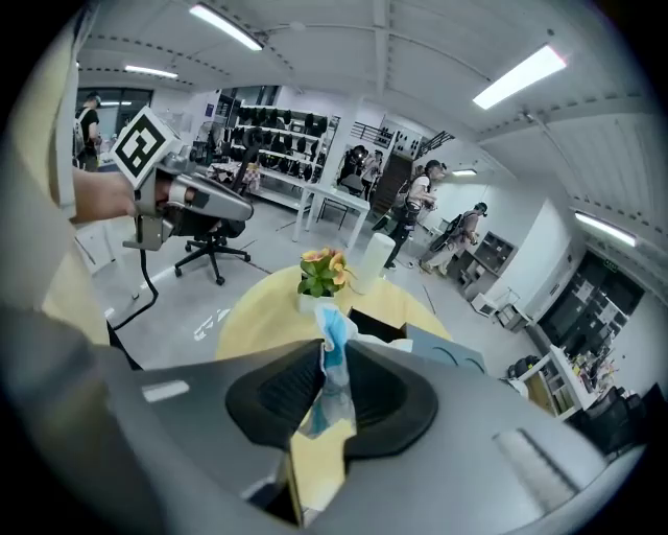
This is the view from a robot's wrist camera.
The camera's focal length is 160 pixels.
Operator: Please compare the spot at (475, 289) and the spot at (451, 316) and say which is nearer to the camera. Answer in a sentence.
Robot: The spot at (451, 316) is nearer.
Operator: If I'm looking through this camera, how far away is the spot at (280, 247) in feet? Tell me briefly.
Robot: Somewhere near 6.3ft.
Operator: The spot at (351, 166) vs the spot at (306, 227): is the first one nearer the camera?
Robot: No
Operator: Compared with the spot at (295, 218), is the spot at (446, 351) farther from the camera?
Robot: No
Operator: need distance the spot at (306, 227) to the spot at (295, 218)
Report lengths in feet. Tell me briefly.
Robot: Just about 1.5ft.
